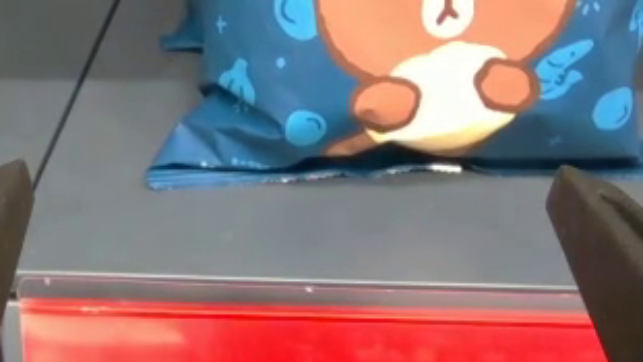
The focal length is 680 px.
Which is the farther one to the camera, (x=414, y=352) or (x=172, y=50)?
(x=172, y=50)

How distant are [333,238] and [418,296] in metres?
0.037

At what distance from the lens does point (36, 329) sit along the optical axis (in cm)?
22.4

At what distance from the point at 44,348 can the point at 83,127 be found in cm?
11.2

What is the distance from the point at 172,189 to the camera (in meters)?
0.268

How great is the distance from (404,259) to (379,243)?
0.038 ft

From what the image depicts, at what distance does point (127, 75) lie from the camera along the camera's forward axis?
342 millimetres

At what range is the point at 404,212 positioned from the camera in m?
0.268

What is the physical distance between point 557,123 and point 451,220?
5.8 centimetres

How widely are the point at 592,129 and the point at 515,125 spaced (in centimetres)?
3.0

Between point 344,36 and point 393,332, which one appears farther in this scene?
point 344,36

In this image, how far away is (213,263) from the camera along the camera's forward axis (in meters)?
0.234

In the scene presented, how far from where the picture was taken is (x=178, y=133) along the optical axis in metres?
0.287

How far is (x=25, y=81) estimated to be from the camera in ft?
1.082

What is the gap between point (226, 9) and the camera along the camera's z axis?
27.0cm

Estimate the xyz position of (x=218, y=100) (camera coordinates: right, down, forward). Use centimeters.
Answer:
(-4.6, -3.5, 29.3)

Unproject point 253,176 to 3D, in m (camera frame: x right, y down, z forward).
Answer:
(-0.028, -0.002, 0.276)

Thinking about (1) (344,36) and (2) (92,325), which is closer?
(2) (92,325)

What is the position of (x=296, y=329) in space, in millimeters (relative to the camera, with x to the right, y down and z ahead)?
(-9, 51, 230)

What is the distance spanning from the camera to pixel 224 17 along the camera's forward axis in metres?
0.271

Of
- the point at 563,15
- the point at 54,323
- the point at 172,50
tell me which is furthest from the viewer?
the point at 172,50

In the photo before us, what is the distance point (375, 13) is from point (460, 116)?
0.053 meters

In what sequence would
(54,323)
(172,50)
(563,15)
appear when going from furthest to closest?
(172,50) > (563,15) > (54,323)
